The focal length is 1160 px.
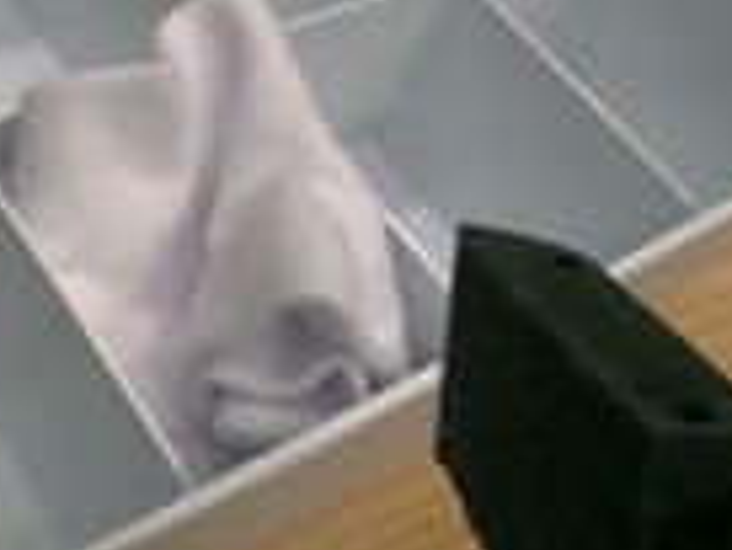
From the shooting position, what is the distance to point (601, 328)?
9.2cm

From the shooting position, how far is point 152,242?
0.25m

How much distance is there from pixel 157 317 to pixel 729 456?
0.18m

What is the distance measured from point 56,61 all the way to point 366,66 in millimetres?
83

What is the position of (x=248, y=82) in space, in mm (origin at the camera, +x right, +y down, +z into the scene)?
(-26, -41, 250)

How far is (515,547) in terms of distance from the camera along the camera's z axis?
0.10 m

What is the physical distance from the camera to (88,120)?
9.54 inches

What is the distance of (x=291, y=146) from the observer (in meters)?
0.25

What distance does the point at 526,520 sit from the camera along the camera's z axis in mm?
94

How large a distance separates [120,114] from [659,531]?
0.19m

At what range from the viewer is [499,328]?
9.8 cm

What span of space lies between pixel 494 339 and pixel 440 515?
0.20 metres

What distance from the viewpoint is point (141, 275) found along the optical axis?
249 mm

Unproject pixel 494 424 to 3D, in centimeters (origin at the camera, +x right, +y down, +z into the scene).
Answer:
(1.0, 1.2, 9.9)

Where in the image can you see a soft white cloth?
(216, 216)
